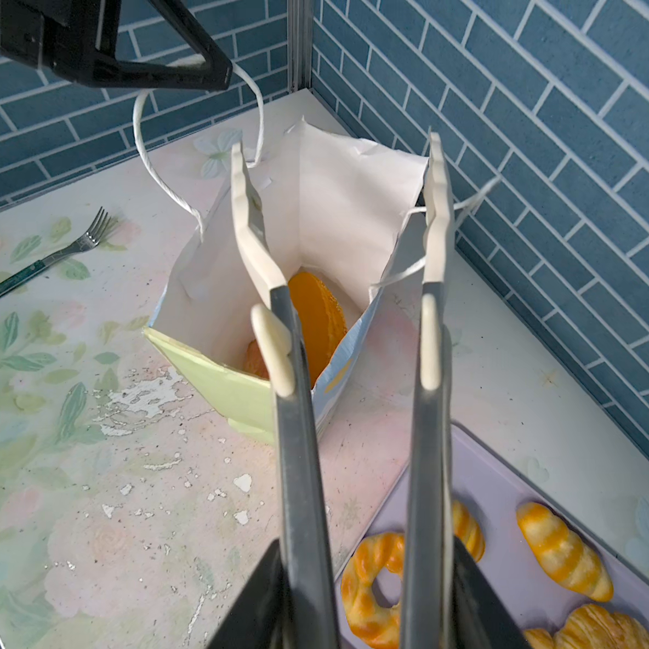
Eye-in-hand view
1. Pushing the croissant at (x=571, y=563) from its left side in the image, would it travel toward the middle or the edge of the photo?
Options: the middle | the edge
the edge
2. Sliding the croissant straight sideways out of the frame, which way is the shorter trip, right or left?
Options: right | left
right
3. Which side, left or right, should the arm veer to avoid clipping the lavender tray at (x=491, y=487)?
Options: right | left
left
